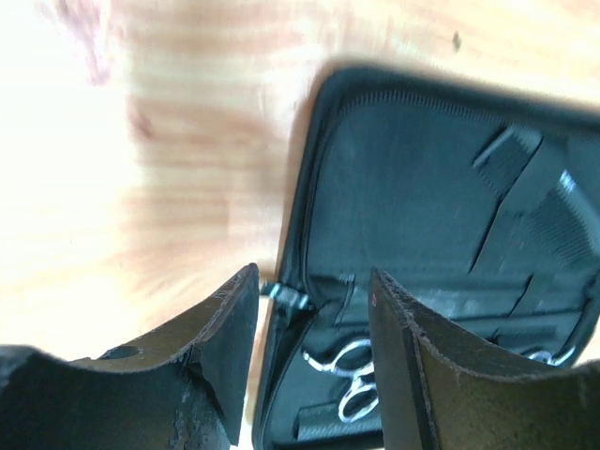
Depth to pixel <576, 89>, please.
~18.1 cm
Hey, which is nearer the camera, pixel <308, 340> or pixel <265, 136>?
pixel <265, 136>
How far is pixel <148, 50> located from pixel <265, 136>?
~4.8 cm
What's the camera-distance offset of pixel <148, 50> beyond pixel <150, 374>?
~7.9 cm
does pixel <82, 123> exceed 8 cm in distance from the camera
yes
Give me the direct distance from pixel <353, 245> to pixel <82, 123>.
~11.5 cm
